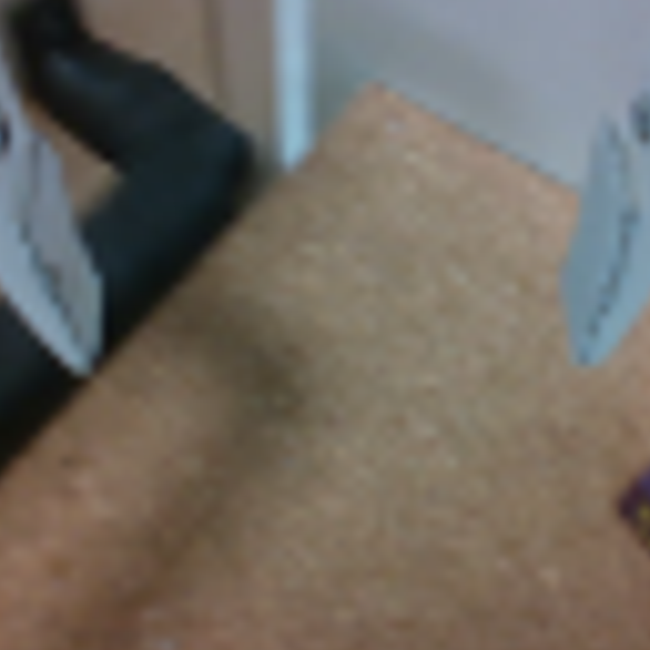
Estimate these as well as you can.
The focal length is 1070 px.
Q: Would you say the point at (492, 380) or the point at (238, 86) is farther from the camera?
A: The point at (238, 86).
Q: Please report the distance between the lens and the point at (208, 502). Use millimeters.
A: About 414 mm.
Q: Estimate the real-world distance between the point at (492, 573) and the point at (482, 441). Use millimeters.
A: About 53 mm.
Q: How far away from the viewer does the point at (269, 462) sit? Use millimeters.
A: About 422 mm.
Q: Let me know the depth of the point at (126, 543). Use millimeters.
A: About 406 mm.
Q: Determine the distance from the point at (208, 502) to the point at (269, 462). Use millimeters.
A: About 28 mm.
Q: how far away is the point at (492, 573) from the camera in this shot
Use millimeters.
A: About 400 mm.
